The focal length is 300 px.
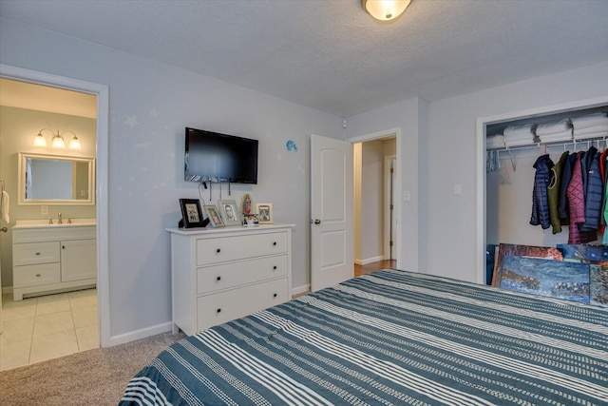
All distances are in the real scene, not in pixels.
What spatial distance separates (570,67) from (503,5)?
1471mm

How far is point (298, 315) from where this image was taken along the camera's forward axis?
128cm

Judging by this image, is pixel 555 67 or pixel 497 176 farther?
pixel 497 176

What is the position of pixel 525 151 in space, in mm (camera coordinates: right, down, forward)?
(2638, -610, 3521)

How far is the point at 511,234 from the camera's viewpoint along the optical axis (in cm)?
364

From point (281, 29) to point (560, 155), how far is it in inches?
130

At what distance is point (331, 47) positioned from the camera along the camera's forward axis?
2.31 meters

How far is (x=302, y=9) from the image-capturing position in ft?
6.09

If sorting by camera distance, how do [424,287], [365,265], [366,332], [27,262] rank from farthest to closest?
[365,265] > [27,262] > [424,287] > [366,332]

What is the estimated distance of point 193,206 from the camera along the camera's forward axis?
2.67 metres

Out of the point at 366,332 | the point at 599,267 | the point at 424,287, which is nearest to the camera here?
the point at 366,332

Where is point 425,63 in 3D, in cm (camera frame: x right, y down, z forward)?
(106, -122, 259)

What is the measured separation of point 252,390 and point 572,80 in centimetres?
363

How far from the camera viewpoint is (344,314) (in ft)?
4.24

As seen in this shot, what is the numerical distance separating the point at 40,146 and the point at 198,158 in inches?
108

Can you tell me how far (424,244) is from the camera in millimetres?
3551

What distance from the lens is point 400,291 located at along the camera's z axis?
5.28ft

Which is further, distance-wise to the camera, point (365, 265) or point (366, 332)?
point (365, 265)

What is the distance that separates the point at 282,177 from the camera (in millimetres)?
3557

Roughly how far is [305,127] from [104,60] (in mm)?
2166

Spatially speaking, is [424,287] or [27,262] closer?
[424,287]

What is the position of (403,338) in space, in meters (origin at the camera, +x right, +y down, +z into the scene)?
(0.36, 0.48, 1.06)

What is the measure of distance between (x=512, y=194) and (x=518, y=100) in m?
1.20
